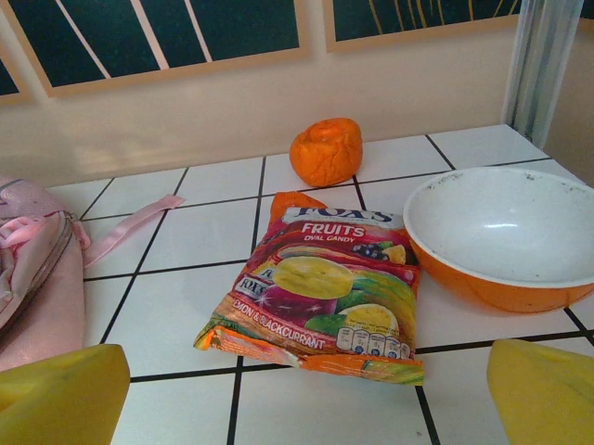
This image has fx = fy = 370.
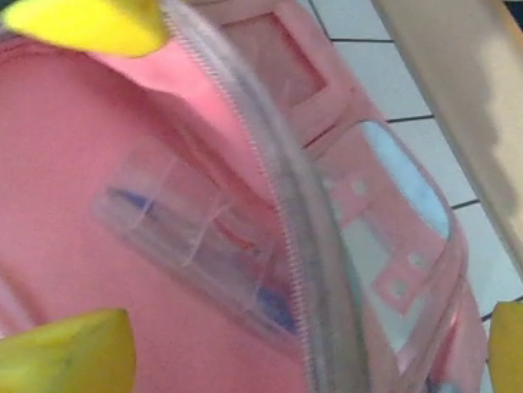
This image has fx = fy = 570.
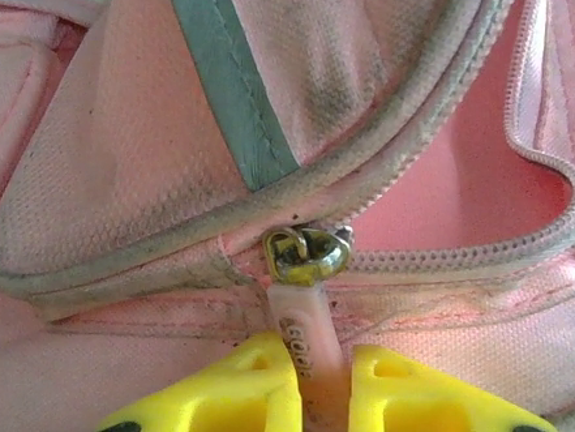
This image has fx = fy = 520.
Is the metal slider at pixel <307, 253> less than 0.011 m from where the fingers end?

no

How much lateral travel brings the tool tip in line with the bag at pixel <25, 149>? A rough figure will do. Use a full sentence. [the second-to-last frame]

Seen from the wrist camera, the bag at pixel <25, 149> is offset from the fingertips by 0.10 m left.

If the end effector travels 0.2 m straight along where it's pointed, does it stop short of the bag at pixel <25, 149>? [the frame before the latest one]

no

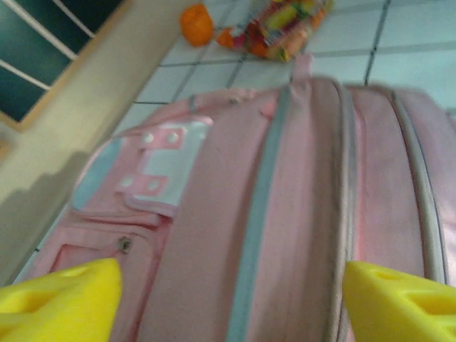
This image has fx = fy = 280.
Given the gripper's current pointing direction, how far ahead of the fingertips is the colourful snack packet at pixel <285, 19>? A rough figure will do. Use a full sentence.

Along where the gripper points, the separation between its tips and the colourful snack packet at pixel <285, 19> is 0.42 m.

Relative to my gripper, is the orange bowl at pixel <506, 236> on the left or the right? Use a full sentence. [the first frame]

In the photo, the orange bowl at pixel <506, 236> is found to the right of the gripper.

